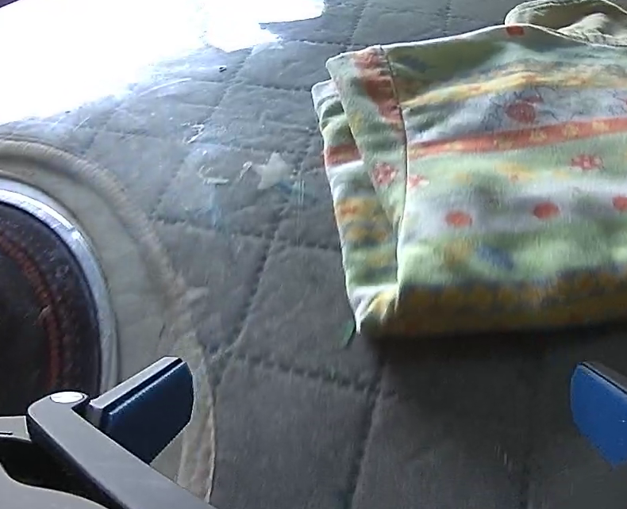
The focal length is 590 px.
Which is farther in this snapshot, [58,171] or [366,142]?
[58,171]

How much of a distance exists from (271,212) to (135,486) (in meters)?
0.175

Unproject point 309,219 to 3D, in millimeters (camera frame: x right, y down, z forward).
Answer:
(-2, -14, 239)

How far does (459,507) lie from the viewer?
0.159 m

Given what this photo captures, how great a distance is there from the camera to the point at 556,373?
185 millimetres

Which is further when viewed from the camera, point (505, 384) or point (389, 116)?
point (389, 116)

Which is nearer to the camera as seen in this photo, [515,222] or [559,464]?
[559,464]

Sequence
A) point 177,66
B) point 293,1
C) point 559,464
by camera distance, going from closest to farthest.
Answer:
point 559,464 < point 177,66 < point 293,1

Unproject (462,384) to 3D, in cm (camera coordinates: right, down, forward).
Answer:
(4.8, 4.3, 18.6)

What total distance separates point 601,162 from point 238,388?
6.67 inches

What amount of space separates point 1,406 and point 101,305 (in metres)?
0.056

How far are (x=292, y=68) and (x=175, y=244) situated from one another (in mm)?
138

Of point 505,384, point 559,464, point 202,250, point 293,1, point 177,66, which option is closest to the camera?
point 559,464

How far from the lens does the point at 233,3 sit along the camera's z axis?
1.251 ft

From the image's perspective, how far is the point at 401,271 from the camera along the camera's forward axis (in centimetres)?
18.7

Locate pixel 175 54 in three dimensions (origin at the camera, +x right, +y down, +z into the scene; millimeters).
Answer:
(-86, -120, 339)

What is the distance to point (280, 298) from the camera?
0.214m

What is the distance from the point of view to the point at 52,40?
368mm

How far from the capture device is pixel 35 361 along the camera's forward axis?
20.3cm

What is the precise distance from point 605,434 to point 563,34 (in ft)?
0.822

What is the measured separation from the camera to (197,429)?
0.182 meters

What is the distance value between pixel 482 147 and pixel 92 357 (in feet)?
0.574

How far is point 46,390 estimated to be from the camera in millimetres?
194
